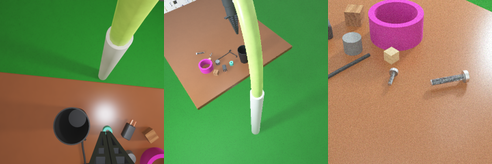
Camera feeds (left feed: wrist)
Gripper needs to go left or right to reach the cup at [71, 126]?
For the cup at [71, 126], it's left.
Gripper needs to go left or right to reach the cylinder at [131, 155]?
For the cylinder at [131, 155], it's right.
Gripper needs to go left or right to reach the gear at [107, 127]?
For the gear at [107, 127], it's right.
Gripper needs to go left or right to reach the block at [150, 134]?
For the block at [150, 134], it's right.
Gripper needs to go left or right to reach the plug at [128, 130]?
For the plug at [128, 130], it's right.
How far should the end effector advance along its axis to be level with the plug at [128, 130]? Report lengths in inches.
The plug at [128, 130] is 10 inches ahead.
